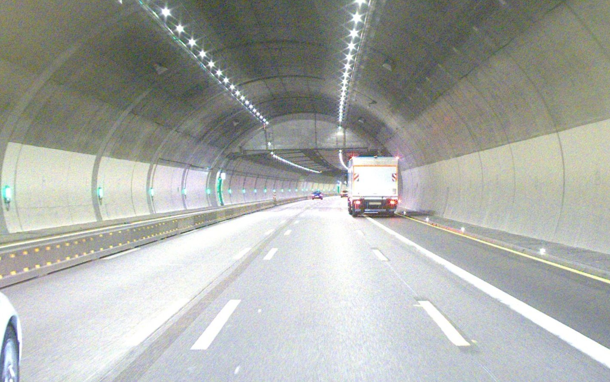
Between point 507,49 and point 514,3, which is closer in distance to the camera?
point 514,3

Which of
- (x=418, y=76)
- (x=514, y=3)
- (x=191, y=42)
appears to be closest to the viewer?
(x=514, y=3)

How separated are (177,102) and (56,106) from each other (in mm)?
24143

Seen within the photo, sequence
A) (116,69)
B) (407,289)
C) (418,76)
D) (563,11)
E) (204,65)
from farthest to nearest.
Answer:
(204,65) → (418,76) → (116,69) → (563,11) → (407,289)

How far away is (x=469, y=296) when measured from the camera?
2157 centimetres

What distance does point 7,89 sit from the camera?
42.1m

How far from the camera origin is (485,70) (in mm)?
47240

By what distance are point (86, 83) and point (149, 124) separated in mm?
20987

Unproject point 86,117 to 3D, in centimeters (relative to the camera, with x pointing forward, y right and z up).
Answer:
(5597, -827, 278)

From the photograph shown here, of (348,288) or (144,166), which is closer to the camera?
(348,288)

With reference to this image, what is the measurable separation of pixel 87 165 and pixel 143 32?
11771 mm

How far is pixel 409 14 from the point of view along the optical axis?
4721 cm

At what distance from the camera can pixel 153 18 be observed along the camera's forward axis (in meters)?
48.8

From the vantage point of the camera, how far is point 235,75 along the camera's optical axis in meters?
78.0

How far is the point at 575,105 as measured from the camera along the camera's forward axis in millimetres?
37296

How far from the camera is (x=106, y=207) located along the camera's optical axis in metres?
65.4

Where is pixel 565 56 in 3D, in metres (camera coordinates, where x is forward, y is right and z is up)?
(34.73, 6.17, 3.16)

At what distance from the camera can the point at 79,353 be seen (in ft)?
45.1

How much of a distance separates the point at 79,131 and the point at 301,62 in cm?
2299

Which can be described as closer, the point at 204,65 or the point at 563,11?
the point at 563,11

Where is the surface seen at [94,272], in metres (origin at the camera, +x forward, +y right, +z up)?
(26.92, -3.84, -1.47)

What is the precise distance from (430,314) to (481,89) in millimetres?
33393

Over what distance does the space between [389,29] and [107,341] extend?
1555 inches
